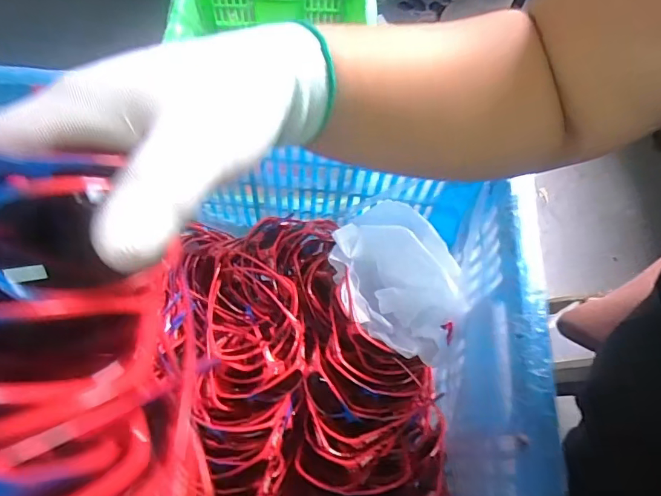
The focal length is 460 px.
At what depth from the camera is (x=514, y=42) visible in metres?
0.274

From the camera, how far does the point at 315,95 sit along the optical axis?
0.712 ft

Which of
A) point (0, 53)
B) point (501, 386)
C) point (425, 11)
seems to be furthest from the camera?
point (0, 53)

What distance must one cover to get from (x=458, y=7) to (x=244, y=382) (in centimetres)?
169.4

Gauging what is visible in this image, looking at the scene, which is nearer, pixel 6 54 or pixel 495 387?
pixel 495 387

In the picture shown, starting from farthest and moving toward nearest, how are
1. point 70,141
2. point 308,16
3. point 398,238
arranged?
1. point 308,16
2. point 398,238
3. point 70,141

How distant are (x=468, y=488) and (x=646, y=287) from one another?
32.9 cm

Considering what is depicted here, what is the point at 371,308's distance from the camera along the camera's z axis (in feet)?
1.866

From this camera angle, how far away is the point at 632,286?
1.884 ft

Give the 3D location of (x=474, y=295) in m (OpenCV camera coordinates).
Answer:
(0.161, 0.053, 0.514)

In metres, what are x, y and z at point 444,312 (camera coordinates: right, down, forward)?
(0.134, 0.076, 0.541)

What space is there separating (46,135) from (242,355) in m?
0.430

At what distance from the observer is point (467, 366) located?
19.99 inches

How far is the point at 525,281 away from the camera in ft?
1.311

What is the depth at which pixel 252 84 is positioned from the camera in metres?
0.205

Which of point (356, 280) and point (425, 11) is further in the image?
point (425, 11)

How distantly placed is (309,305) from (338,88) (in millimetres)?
427

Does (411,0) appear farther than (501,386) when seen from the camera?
Yes

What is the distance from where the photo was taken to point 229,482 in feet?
1.655

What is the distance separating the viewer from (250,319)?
24.17 inches

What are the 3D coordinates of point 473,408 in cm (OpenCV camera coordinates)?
(14.6, 16.4, 47.1)

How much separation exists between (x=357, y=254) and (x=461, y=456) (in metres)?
0.254

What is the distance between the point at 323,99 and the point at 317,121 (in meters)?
0.013
